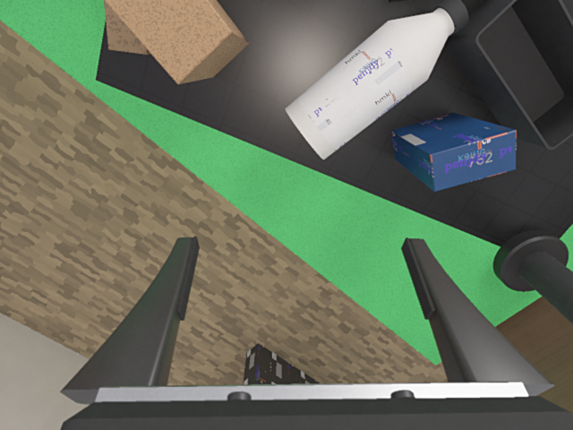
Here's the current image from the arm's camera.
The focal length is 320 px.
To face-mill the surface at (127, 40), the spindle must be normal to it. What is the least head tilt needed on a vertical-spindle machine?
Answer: 0°
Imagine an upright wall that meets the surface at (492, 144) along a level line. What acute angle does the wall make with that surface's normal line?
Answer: 0°
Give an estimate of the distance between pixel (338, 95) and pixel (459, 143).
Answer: 4 inches
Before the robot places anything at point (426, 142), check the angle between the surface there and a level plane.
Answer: 90°
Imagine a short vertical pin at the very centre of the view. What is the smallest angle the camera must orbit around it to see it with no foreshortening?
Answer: 65°
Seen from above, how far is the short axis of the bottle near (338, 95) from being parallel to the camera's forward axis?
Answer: 39°
